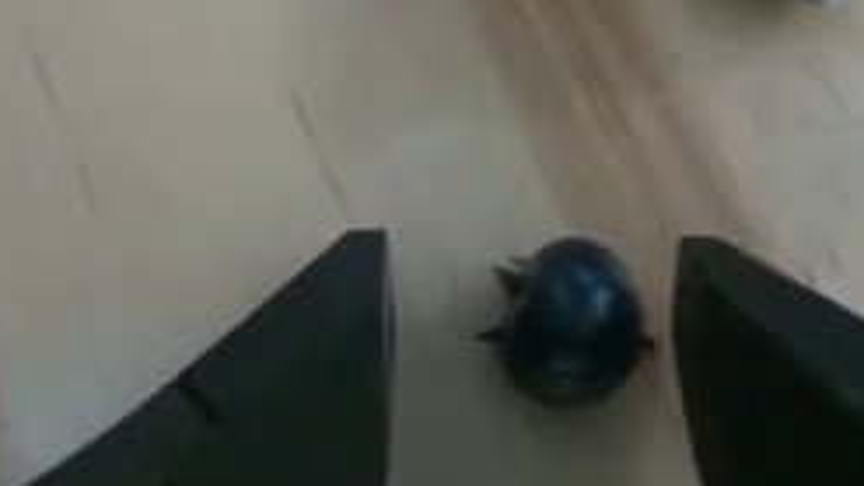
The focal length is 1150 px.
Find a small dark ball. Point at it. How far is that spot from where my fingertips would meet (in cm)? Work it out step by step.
Where the fingertips would meet: pixel (569, 286), depth ≈ 10.9 cm
Small dark ball: pixel (571, 340), depth ≈ 10.9 cm
Ahead = object depth - fingertip depth = 10.9 - 10.9 = 0.0 cm
Right of the fingertips ≈ 0.0 cm
Down from the fingertips ≈ 0.5 cm
Total distance = sqrt(ahead^2 + right^2 + down^2) = sqrt(0.0^2 + 0.0^2 + 0.5^2) = 0.5 cm
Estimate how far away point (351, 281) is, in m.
0.093
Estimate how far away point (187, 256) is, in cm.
11.1
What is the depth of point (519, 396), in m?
0.111
